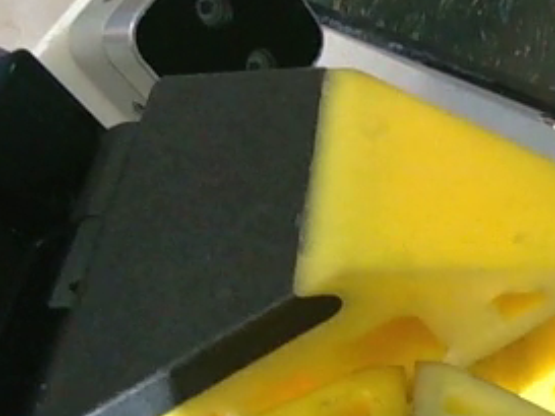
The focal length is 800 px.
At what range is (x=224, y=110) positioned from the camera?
4.24 inches

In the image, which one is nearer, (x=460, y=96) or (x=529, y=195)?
(x=529, y=195)

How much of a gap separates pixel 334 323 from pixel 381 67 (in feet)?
0.787

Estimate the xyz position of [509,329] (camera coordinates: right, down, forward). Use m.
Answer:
(0.027, 0.014, 0.092)

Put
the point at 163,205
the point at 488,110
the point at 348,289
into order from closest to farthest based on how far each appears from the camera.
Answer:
the point at 348,289 < the point at 163,205 < the point at 488,110

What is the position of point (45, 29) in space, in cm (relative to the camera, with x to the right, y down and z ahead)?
(-14.9, -11.7, 53.4)

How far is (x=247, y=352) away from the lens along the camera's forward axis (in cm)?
8.4

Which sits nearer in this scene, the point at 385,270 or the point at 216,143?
the point at 385,270

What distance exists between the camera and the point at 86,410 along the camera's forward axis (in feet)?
0.287

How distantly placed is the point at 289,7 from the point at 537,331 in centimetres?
10.4

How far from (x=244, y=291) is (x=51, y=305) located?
0.137 ft

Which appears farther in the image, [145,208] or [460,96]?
[460,96]

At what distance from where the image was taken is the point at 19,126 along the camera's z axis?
12.5 cm

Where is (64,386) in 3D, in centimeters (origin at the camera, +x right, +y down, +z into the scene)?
(-2.2, 1.9, 9.2)

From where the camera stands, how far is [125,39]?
0.502ft

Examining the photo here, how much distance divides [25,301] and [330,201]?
0.056m

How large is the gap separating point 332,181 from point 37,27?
49.8 centimetres

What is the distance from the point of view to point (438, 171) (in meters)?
0.091

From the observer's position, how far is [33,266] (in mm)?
124

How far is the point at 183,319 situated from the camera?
8.7 cm

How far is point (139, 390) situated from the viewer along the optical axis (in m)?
0.086

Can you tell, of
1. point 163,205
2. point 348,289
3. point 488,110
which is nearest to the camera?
point 348,289
